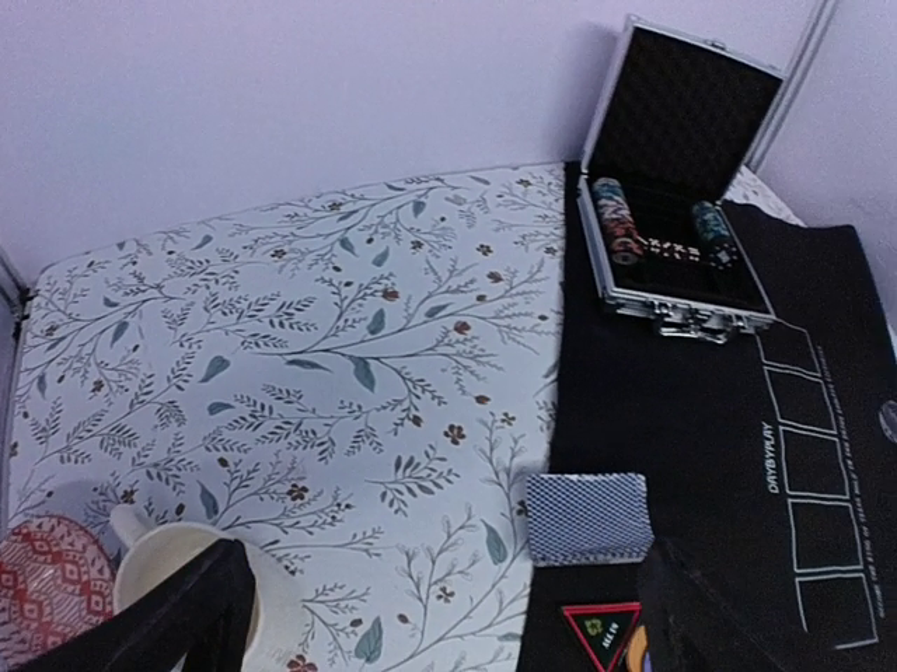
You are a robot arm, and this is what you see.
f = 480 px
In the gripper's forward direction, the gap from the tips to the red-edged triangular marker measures 10cm.
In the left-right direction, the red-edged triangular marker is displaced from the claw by 11cm to the right.
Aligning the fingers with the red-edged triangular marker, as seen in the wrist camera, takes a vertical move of 22cm down.
